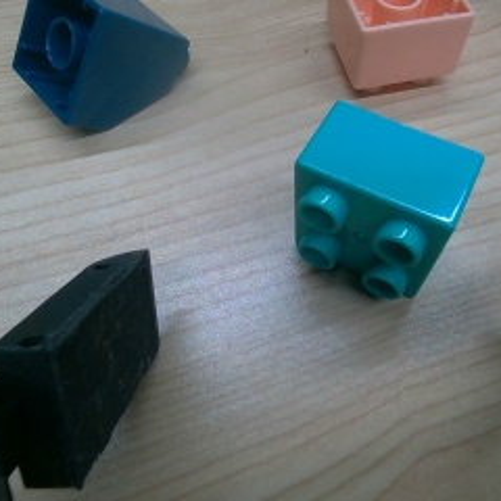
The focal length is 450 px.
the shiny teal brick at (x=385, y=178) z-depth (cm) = 8.4
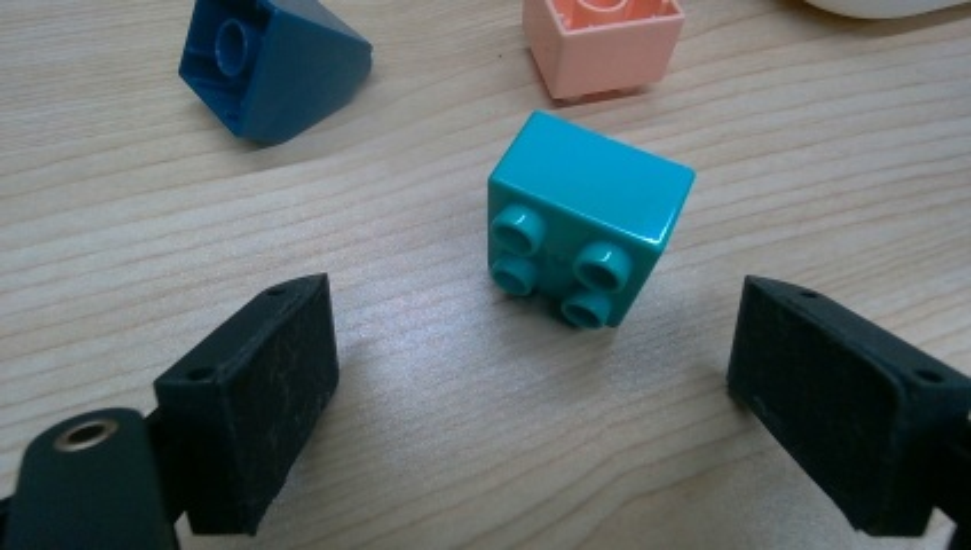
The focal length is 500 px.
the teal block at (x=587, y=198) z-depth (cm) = 8.4
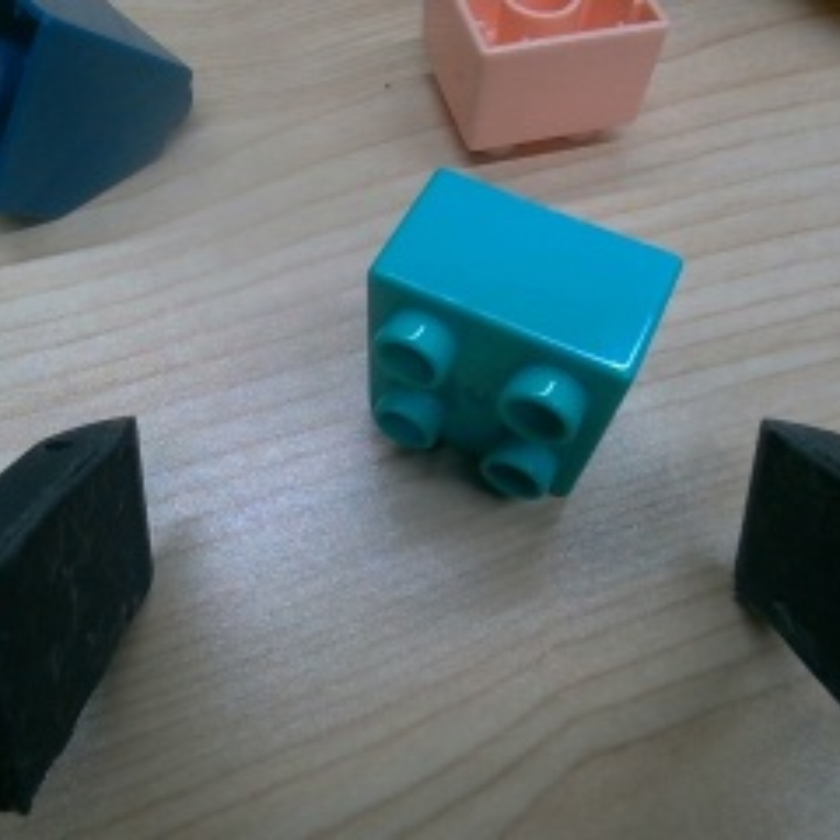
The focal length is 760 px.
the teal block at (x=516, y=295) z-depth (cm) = 8.6
